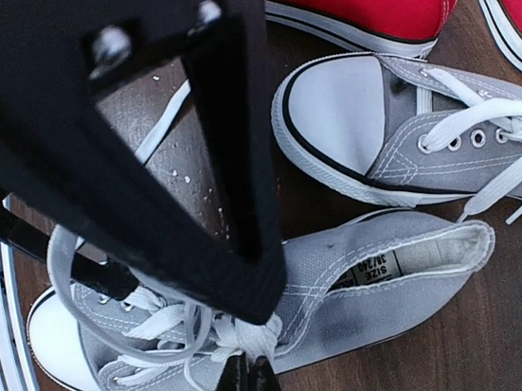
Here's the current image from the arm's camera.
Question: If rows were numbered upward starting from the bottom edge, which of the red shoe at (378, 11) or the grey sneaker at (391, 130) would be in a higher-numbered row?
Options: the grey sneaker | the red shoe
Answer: the red shoe

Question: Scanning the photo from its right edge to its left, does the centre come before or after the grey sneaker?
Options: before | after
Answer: after

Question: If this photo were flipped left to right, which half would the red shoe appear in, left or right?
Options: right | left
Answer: left

